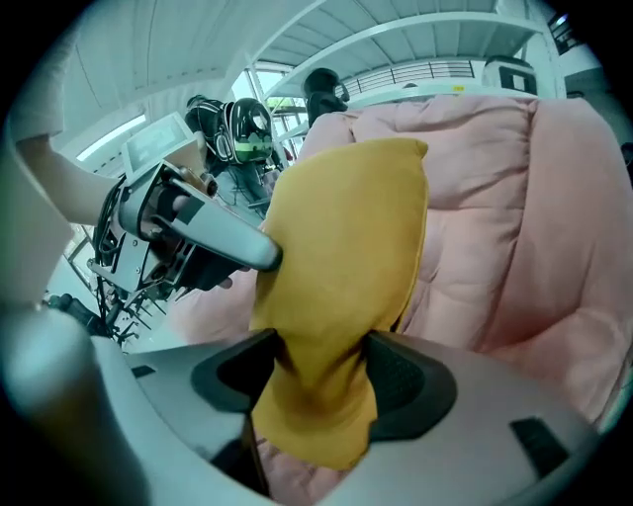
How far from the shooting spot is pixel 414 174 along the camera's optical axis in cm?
8.0

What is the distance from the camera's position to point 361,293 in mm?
82

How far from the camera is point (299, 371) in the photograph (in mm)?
86

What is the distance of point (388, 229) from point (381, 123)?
11.95 inches

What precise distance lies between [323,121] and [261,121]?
0.57m

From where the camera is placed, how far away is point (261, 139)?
0.68m

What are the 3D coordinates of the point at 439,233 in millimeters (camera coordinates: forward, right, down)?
(215, 213, -39)

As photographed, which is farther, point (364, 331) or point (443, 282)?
point (443, 282)

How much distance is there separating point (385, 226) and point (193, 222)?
0.12 meters

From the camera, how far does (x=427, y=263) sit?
0.23m

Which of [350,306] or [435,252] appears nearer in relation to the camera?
[350,306]

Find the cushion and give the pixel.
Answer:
(341, 266)

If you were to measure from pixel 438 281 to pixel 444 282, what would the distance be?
0.01 meters

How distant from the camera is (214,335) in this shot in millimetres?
252

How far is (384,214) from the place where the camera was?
83mm

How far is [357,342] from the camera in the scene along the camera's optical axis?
0.08 metres

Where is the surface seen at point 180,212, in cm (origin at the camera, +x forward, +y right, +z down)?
(7.4, -8.7, -2.8)

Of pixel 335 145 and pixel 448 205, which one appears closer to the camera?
pixel 448 205
